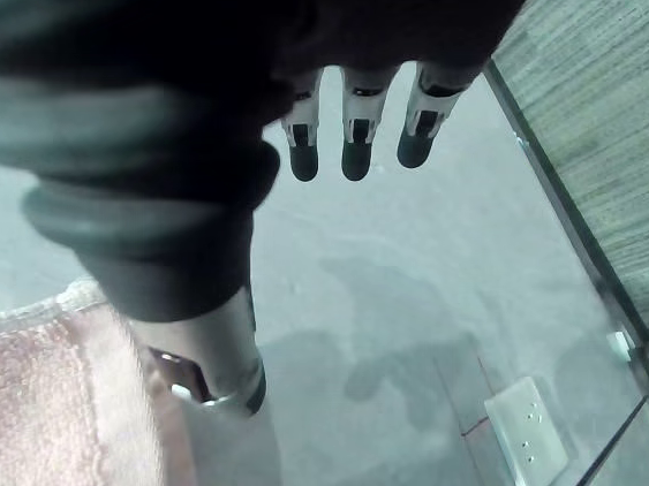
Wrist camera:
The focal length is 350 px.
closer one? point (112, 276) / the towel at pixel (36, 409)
point (112, 276)

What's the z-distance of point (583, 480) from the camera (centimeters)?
35.4 cm

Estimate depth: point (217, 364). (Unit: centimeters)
7.4 cm

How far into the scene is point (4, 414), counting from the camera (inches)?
5.5 in

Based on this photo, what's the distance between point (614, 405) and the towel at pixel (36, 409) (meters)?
0.616 m

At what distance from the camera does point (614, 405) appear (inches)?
18.3 in

